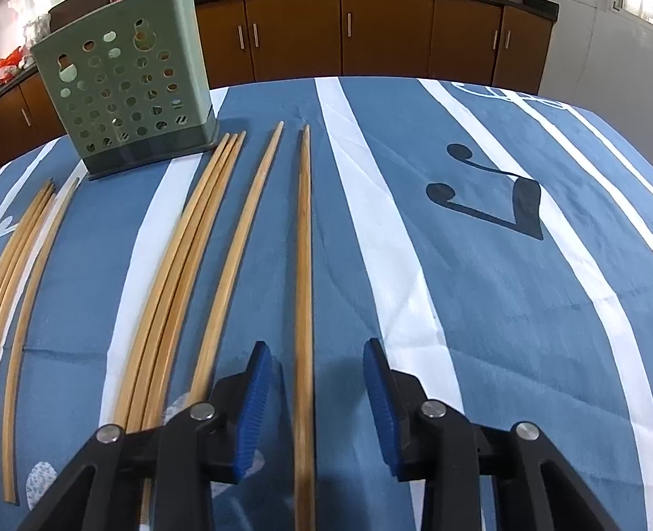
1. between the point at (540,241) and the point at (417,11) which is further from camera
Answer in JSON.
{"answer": "point at (417,11)"}
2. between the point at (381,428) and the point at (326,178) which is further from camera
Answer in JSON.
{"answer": "point at (326,178)"}
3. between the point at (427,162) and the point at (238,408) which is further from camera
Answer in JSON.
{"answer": "point at (427,162)"}
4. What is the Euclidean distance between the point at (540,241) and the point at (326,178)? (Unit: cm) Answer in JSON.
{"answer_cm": 14.6}
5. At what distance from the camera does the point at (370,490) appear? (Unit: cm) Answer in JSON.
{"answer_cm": 9.4}
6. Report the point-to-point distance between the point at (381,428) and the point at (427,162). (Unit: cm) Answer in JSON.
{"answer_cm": 19.0}
